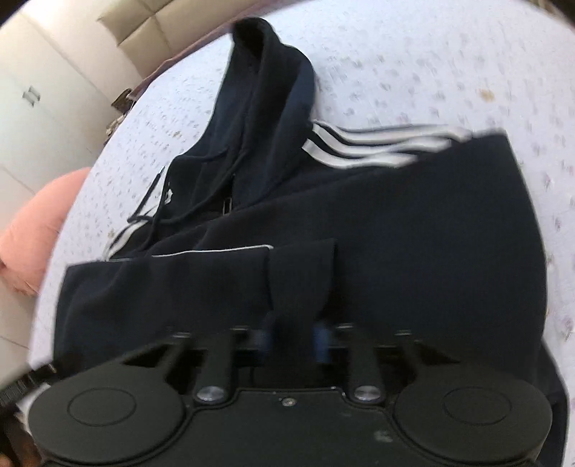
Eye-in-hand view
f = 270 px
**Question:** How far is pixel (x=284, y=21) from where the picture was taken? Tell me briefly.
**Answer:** The estimated depth of pixel (x=284, y=21) from the camera is 64.7 centimeters.

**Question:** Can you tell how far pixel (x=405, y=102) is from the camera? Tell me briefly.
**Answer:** The range from the camera to pixel (x=405, y=102) is 25.6 centimeters.

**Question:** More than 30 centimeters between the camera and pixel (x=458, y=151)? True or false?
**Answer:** False.

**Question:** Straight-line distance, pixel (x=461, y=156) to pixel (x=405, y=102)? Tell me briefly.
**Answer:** The direct distance between pixel (x=461, y=156) and pixel (x=405, y=102) works out to 15.9 centimeters.

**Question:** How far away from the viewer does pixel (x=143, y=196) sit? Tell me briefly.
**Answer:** Seen from the camera, pixel (x=143, y=196) lies at a depth of 41.2 centimeters.

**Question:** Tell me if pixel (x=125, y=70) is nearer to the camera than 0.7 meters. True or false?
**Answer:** False.

